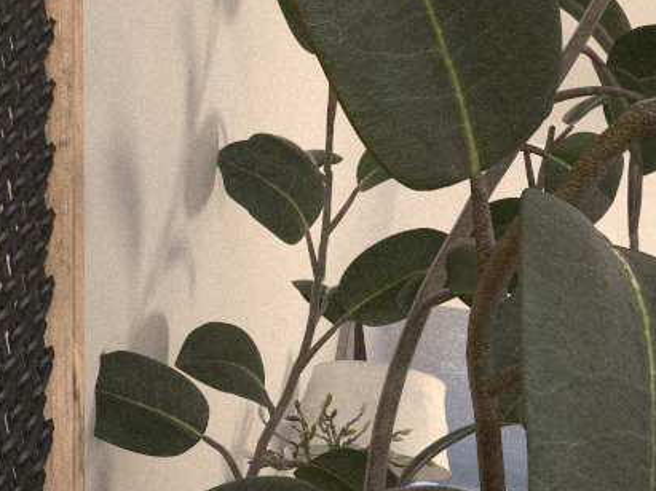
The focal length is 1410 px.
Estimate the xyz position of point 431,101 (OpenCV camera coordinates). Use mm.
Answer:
(42, -59, 571)

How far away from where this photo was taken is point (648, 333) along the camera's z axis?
445 millimetres

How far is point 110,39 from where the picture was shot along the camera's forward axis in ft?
4.64

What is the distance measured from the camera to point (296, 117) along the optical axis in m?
2.77

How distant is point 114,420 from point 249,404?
111 centimetres

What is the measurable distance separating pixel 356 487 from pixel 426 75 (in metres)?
1.28

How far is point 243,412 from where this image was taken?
8.58 feet

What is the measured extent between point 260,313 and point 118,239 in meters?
1.12

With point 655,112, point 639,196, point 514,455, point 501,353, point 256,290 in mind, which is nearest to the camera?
point 655,112

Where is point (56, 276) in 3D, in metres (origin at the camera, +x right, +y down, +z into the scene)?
(-0.15, 0.02, 0.82)

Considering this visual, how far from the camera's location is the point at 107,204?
4.88 ft

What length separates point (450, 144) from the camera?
586mm

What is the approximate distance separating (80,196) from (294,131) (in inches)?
76.2

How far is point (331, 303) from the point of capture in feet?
6.76

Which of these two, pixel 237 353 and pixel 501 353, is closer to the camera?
pixel 501 353

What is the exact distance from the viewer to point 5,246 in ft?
2.37

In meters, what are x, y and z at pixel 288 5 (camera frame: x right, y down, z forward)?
(-0.05, -0.33, 1.94)

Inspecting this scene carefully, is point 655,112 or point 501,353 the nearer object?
point 655,112

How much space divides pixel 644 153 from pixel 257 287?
1294 mm

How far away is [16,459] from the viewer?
0.73m

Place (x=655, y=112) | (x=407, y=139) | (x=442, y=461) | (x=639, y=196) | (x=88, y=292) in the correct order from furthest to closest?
(x=442, y=461) → (x=639, y=196) → (x=88, y=292) → (x=407, y=139) → (x=655, y=112)

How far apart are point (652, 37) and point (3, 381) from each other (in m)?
0.97

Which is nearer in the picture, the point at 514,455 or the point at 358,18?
the point at 358,18
